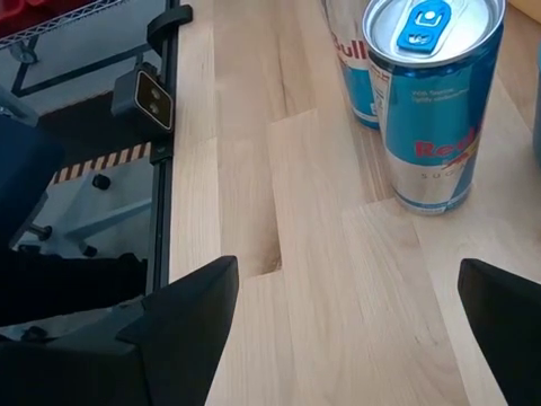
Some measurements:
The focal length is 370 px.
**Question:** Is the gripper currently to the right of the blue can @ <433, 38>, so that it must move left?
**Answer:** Nope

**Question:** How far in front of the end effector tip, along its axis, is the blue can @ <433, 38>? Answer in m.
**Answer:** 0.05 meters

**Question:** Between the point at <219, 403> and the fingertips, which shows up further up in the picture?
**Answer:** The fingertips

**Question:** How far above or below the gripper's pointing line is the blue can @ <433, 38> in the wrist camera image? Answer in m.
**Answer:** 0.07 meters up

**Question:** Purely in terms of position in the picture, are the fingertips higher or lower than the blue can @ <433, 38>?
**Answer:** Lower

